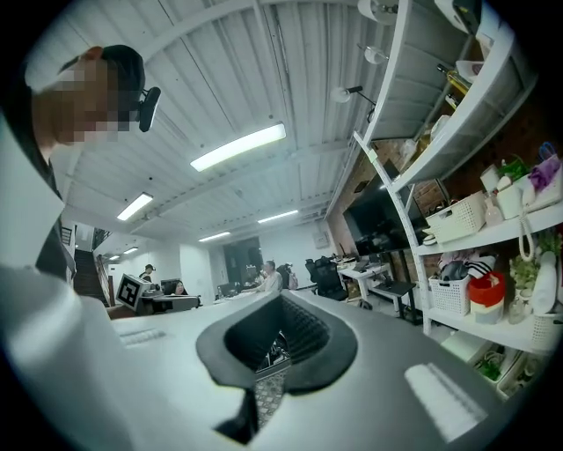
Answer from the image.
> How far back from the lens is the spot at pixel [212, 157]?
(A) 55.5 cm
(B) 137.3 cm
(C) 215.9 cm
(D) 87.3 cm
B
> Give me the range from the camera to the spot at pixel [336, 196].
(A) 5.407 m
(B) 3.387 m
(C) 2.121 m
B
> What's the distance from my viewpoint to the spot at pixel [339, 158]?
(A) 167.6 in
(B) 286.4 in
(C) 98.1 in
C
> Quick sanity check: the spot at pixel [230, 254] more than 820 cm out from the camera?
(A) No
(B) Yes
A
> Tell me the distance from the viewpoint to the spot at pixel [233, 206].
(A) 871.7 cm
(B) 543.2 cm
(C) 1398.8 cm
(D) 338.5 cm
D
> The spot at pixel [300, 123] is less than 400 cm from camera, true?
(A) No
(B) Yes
B
